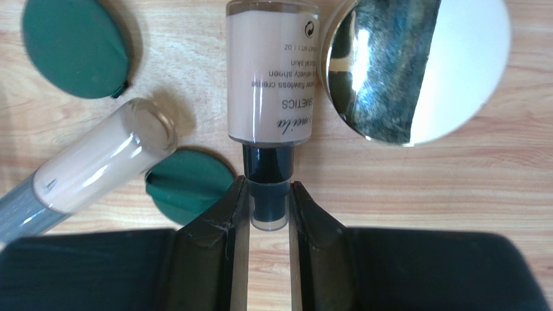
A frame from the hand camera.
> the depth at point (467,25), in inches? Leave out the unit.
3.2
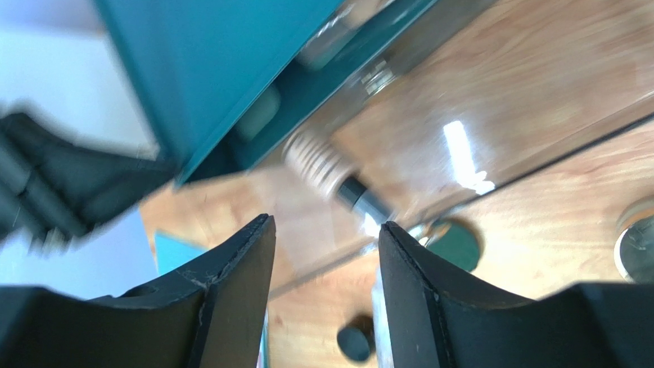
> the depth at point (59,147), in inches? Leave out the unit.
9.6
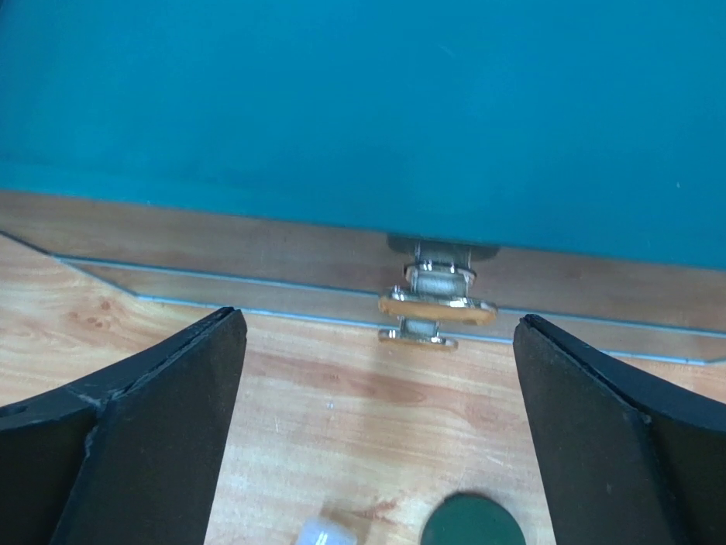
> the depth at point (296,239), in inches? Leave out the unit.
5.9
